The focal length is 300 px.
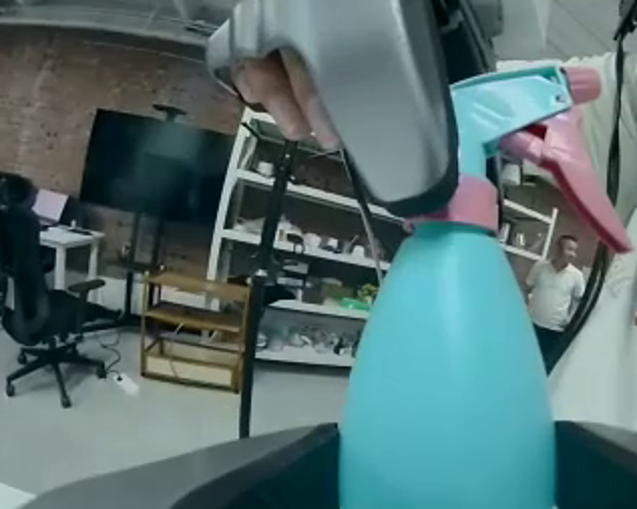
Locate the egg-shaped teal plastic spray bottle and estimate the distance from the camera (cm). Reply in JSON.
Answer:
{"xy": [449, 409], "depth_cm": 5.7}

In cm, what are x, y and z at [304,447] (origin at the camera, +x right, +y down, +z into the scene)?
(-0.6, 4.4, 6.6)

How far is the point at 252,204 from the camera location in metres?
2.97

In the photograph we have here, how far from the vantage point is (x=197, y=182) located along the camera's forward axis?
8.280 feet

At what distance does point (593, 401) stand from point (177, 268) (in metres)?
3.21

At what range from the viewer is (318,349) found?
8.792 feet

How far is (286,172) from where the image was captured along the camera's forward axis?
127.7 cm

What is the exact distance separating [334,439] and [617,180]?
0.36m

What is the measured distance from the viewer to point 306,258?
9.413ft

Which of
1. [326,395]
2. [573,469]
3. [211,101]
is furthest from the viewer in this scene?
[211,101]

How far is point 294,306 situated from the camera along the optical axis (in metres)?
2.48

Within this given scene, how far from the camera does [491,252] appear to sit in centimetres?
7.1

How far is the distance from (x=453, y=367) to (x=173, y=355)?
8.289 feet

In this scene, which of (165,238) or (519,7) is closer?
(519,7)

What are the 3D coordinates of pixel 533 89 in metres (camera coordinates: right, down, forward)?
(0.073, -0.065, 0.086)

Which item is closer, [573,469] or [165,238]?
[573,469]

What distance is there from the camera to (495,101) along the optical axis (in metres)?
0.09

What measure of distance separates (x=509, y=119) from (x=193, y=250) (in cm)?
313.8
